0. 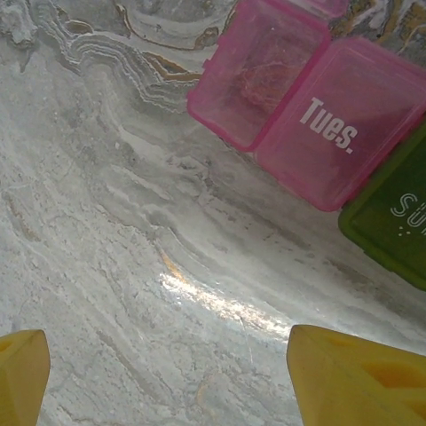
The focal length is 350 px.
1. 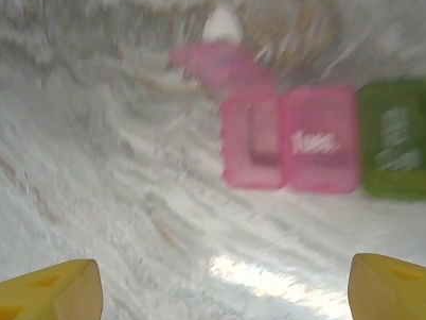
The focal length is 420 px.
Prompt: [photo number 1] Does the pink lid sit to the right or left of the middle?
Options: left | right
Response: right

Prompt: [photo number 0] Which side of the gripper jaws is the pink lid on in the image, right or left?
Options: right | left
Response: right

